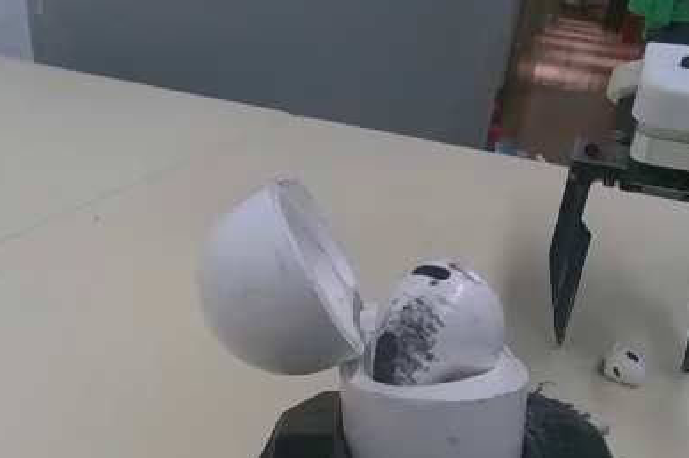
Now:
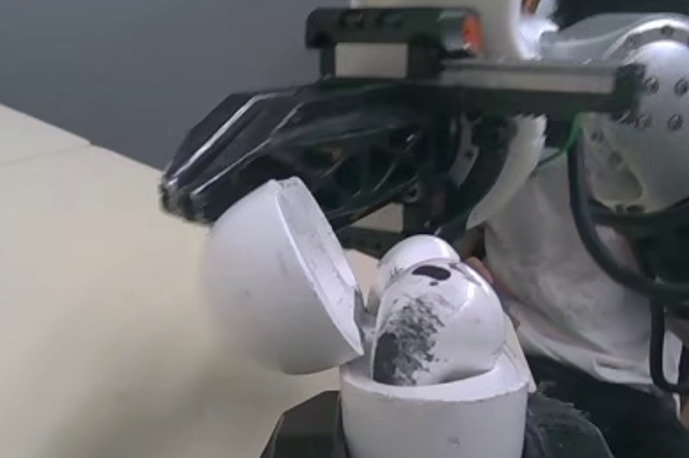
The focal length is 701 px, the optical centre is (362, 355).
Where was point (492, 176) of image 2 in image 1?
moved
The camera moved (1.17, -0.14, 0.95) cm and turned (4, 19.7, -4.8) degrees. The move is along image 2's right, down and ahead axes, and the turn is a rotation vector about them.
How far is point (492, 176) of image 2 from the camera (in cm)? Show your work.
Match in image 1: it moved, so can't triangulate
Depth ≈ 18.9 cm
